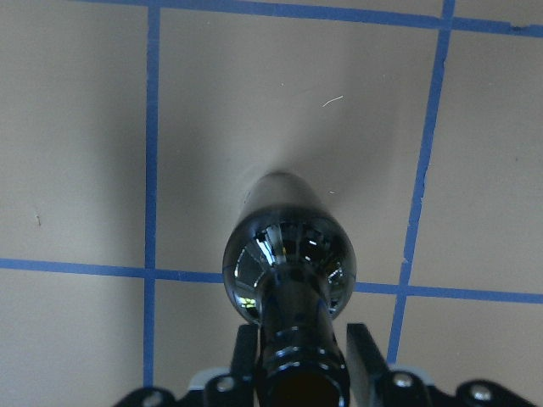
The camera's distance to the spot at (400, 253) comes out to 36.7 cm.
The camera's distance to the spot at (307, 76) comes out to 33.3 cm.
From where the picture was taken, the spot at (88, 283) is about 37.2 cm away.
From where the picture was taken, the spot at (418, 146) is about 34.6 cm away.
